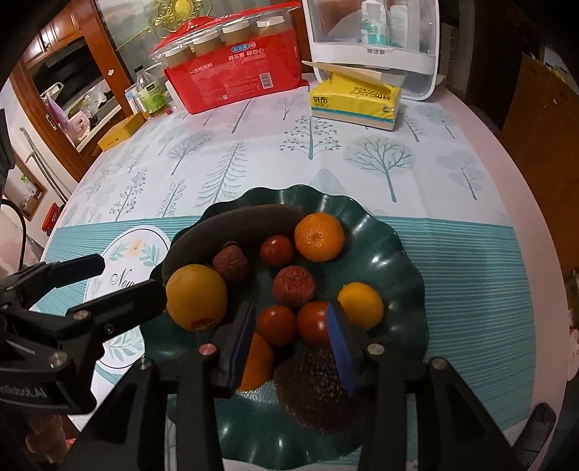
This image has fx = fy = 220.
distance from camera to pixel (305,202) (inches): 8
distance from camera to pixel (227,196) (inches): 10
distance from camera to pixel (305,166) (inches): 10
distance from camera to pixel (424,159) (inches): 9
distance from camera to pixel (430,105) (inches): 12
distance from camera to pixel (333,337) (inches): 4
